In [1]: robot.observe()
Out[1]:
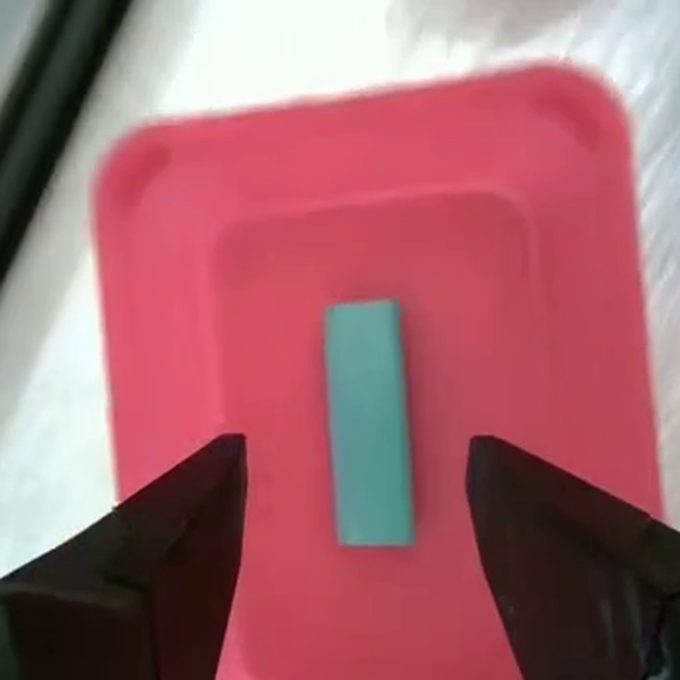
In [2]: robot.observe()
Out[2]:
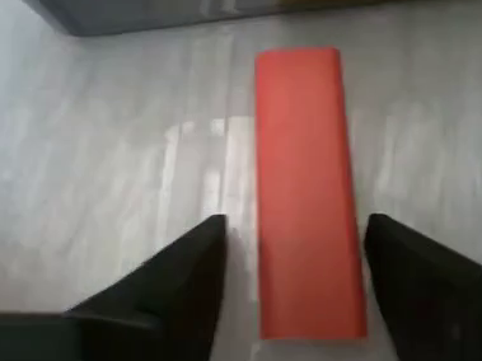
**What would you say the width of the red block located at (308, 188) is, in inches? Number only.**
0.9

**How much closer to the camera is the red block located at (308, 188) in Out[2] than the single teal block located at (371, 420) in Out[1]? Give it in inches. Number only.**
3.9

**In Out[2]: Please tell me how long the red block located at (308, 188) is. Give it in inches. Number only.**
2.8

